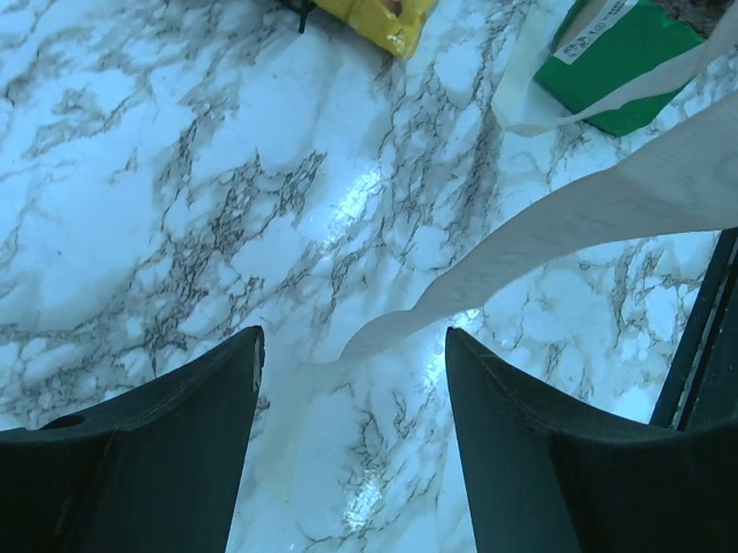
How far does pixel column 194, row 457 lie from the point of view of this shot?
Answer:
Estimated at 9.3 cm.
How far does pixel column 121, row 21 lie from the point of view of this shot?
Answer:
Estimated at 36.4 cm.
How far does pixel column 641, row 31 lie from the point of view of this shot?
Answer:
Estimated at 36.9 cm.
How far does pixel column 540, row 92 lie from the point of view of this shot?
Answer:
Estimated at 46.3 cm.
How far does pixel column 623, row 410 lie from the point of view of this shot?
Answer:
Estimated at 40.2 cm.
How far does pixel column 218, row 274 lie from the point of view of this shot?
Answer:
Estimated at 33.8 cm.
